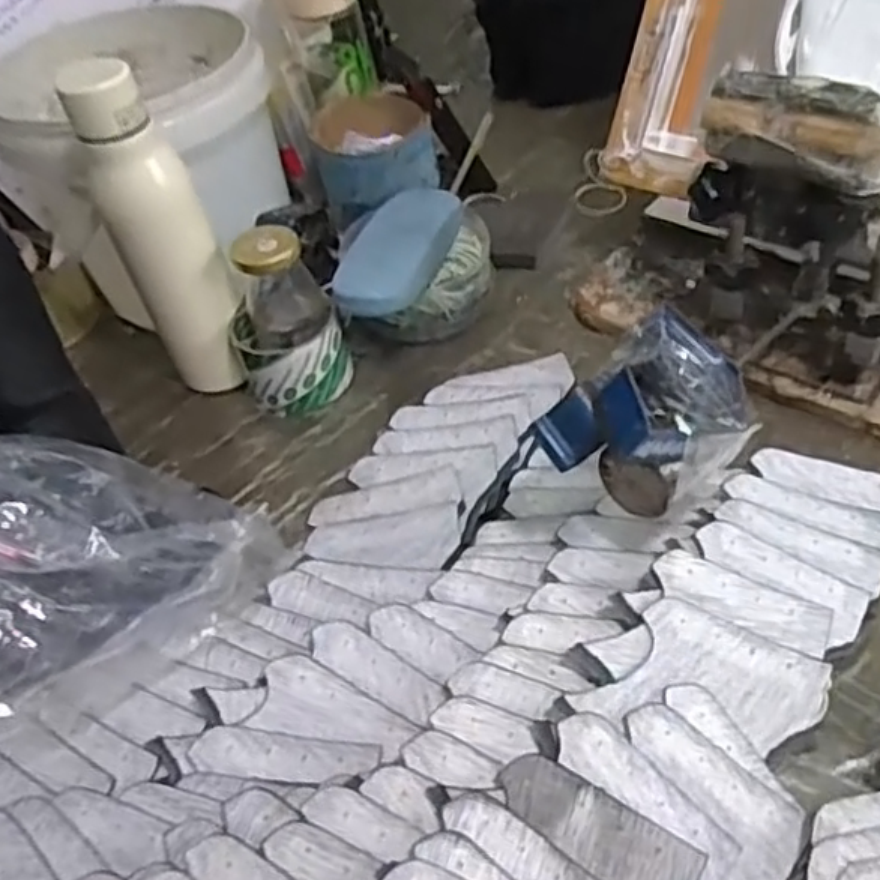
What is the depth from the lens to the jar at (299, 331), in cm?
67.5
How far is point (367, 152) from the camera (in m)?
0.772
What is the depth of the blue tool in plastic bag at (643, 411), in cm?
49.9
